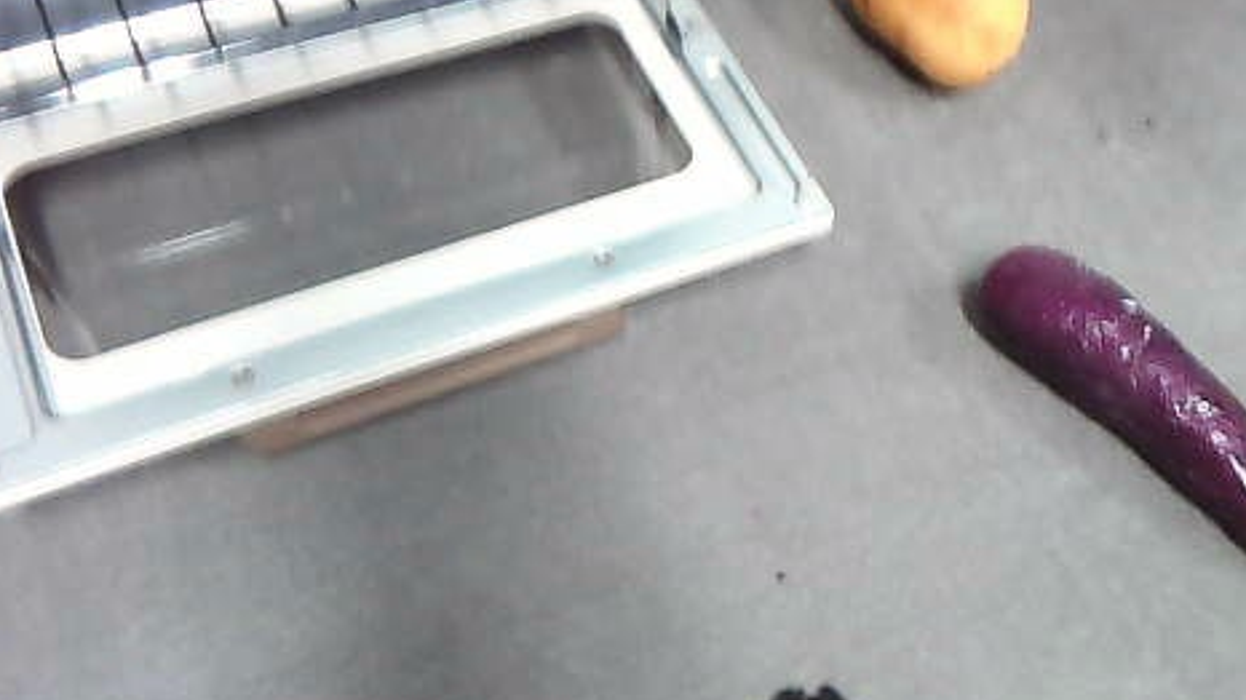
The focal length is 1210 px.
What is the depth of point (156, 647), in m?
0.388
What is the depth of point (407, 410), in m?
0.434
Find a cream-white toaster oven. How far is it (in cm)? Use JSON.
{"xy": [314, 121], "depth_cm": 48.0}
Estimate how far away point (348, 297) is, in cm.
40.0
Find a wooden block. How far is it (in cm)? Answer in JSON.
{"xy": [308, 426], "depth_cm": 41.8}
